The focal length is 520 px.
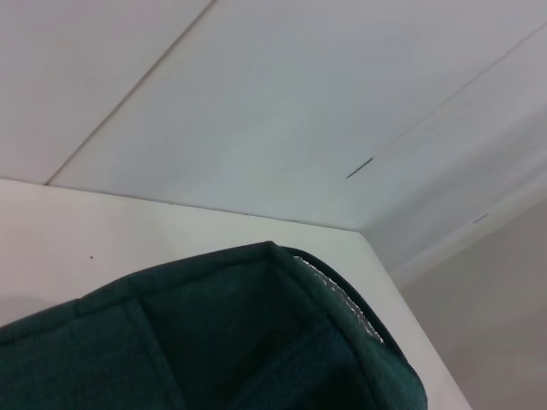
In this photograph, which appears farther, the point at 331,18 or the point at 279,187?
the point at 279,187

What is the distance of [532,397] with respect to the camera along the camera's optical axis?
1353mm

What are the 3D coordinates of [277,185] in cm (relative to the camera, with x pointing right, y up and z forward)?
(1.0, 2.5, 60.5)

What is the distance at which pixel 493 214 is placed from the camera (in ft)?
4.148

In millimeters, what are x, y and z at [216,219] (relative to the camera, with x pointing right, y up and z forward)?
(-58, -14, 579)

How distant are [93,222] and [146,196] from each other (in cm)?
7.5

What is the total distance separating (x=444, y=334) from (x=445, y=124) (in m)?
0.975

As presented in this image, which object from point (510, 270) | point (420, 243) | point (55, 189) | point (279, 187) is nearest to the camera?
point (55, 189)

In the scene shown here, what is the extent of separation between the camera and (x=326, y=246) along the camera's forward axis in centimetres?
76.7

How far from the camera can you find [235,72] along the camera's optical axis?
399 millimetres

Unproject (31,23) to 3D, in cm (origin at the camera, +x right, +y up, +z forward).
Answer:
(-13.1, 10.2, 29.1)

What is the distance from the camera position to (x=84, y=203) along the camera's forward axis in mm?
437

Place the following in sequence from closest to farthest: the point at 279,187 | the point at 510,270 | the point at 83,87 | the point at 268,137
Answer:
the point at 83,87 → the point at 268,137 → the point at 279,187 → the point at 510,270

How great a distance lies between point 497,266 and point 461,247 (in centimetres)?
10.5

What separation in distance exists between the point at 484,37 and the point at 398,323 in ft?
1.484

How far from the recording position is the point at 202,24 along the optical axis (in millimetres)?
347

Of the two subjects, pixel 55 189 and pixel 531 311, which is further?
pixel 531 311

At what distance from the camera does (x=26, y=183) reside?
0.403 meters

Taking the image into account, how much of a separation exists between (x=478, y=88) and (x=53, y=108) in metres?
0.476

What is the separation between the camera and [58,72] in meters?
0.327

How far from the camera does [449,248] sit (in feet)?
4.566

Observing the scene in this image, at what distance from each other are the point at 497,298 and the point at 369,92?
1.100 meters

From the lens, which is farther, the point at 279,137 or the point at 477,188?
the point at 477,188
